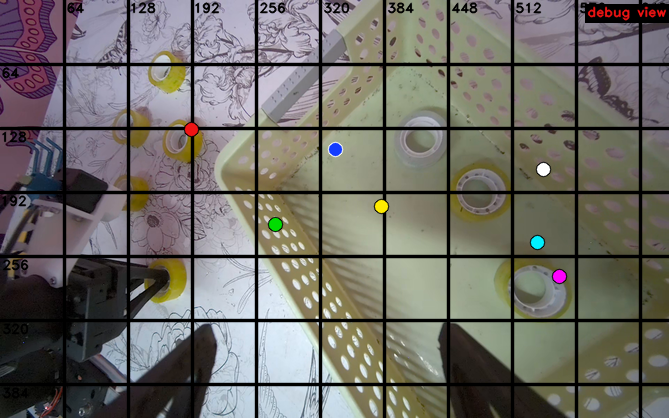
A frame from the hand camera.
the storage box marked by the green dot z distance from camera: 215 millimetres
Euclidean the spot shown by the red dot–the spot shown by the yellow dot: 254 millimetres
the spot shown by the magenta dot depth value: 187 millimetres
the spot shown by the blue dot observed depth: 254 millimetres
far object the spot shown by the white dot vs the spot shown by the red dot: The spot shown by the red dot
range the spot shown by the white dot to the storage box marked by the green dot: 223 millimetres
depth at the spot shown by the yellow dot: 233 millimetres
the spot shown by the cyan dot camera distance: 193 millimetres
